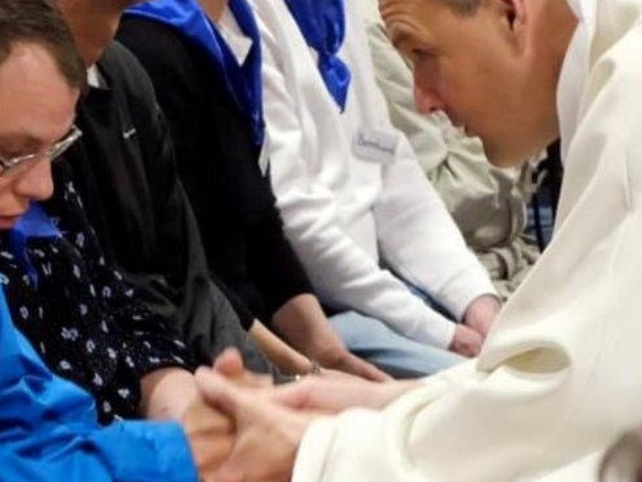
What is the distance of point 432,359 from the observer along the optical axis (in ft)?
13.5

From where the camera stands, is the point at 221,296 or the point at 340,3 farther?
the point at 340,3

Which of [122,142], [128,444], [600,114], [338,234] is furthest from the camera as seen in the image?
[338,234]

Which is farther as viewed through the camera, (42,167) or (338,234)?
(338,234)

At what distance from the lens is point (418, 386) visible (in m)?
2.65

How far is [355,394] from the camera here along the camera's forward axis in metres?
2.81

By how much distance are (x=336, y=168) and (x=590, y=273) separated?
2.17m

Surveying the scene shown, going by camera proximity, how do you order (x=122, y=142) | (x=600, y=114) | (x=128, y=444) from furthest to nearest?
1. (x=122, y=142)
2. (x=128, y=444)
3. (x=600, y=114)

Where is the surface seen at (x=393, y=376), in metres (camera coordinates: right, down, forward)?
(0.14, 0.27, 4.11)

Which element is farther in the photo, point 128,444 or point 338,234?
point 338,234

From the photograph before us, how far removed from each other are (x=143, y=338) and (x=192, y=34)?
79cm

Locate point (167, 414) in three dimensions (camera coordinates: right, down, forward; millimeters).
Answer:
(-232, 261, 3144)

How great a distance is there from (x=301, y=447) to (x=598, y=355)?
0.42 meters

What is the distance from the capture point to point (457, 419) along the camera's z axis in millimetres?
2339

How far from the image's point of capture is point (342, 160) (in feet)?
14.6

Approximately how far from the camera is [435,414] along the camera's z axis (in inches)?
93.0

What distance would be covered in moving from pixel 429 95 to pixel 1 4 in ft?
1.95

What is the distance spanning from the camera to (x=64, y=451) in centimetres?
273

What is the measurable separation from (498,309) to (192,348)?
110 cm

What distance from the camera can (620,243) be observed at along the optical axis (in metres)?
2.25

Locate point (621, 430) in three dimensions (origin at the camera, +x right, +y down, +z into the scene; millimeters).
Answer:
(323, 203, 2253)

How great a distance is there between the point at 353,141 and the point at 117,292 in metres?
1.35

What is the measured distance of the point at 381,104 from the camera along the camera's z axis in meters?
4.70
